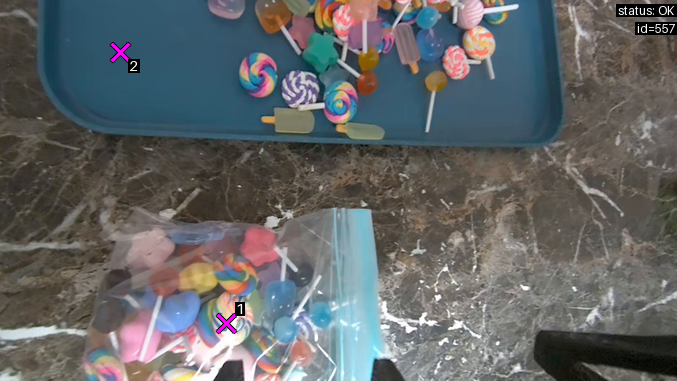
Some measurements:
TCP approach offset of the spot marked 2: 14.1 cm
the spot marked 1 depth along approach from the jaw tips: 6.8 cm
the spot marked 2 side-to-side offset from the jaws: left by 10.6 cm
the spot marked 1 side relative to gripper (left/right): left
